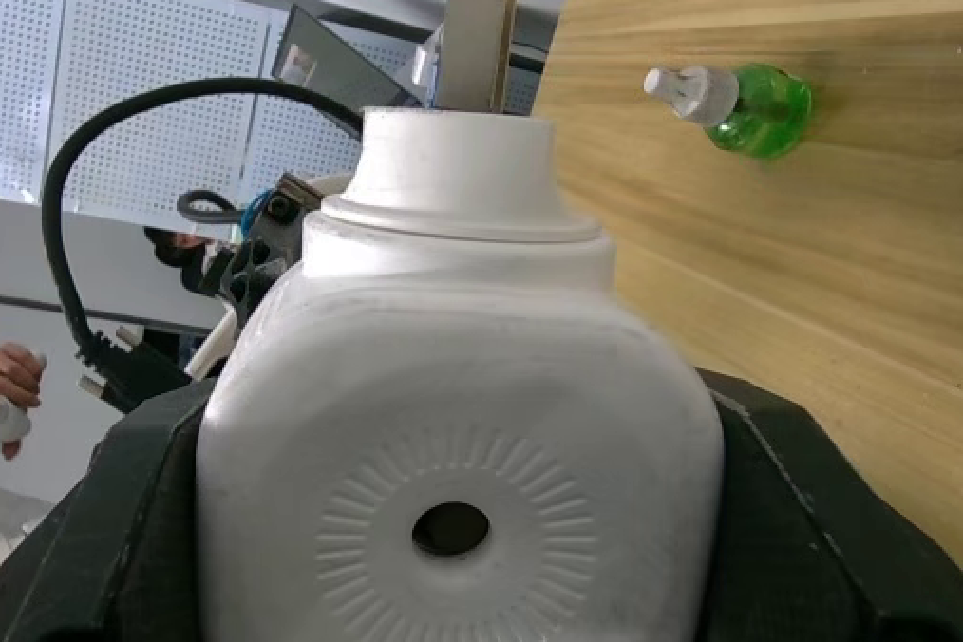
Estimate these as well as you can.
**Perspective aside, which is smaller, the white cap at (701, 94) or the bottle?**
The white cap

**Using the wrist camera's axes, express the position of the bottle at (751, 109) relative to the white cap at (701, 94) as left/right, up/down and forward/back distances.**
24mm right; 7mm down; 0mm back

